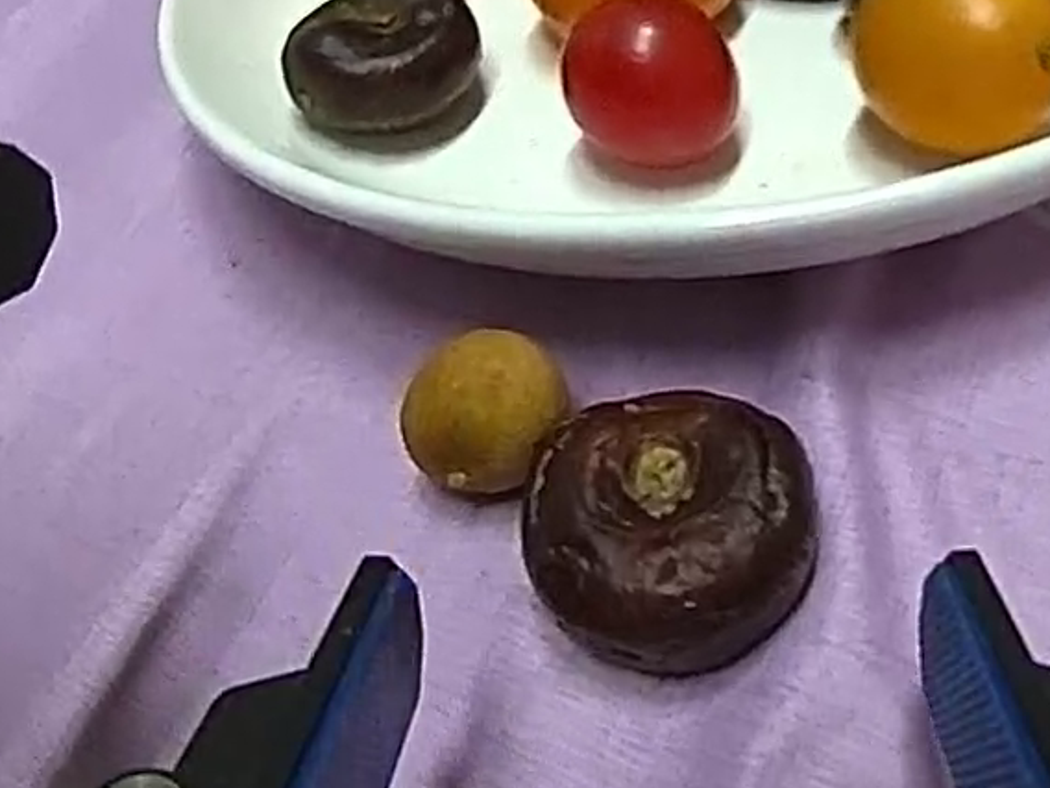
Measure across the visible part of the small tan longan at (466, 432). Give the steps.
True span ≈ 2.6 cm
Opposite edges: (433, 485), (528, 337)
Apparent span = √((528 − 433)² + (485 − 337)²) = 176 px
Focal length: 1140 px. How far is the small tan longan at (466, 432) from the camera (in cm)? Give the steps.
Distance from the camera = focal length × true span / apparent span = 1140 × 2.6 / 176 = 16.8 cm
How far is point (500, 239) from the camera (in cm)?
15.9
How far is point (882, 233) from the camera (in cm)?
15.6
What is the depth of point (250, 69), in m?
0.232
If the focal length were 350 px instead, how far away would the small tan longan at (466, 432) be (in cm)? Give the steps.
Distance from the camera = focal length × true span / apparent span = 350 × 2.6 / 176 = 5.2 cm
